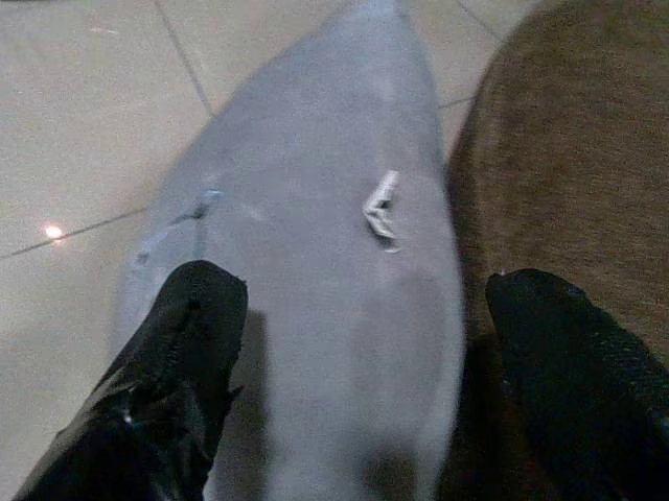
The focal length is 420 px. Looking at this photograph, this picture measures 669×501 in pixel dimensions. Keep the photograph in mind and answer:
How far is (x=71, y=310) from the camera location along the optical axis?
0.491 meters

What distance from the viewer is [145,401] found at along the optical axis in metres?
0.062

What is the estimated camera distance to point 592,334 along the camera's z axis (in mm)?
72

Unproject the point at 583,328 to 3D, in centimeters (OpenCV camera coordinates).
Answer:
(4.3, 1.4, 7.4)

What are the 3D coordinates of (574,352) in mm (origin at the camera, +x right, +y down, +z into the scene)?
(41, 18, 72)

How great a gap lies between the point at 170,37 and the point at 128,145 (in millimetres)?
250

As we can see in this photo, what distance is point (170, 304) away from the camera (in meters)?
0.078

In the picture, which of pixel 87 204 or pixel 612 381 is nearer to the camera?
pixel 612 381

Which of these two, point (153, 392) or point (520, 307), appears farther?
point (520, 307)

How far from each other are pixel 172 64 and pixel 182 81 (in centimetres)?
4.9

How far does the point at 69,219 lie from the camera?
55.5cm

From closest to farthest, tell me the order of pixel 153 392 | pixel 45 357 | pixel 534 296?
pixel 153 392, pixel 534 296, pixel 45 357

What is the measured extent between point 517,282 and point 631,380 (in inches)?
1.27

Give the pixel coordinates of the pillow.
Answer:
(323, 271)

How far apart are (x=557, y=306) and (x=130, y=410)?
0.076m

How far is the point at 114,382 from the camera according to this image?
0.065 m

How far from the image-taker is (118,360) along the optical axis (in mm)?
71

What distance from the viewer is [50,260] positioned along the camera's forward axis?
1.723 ft
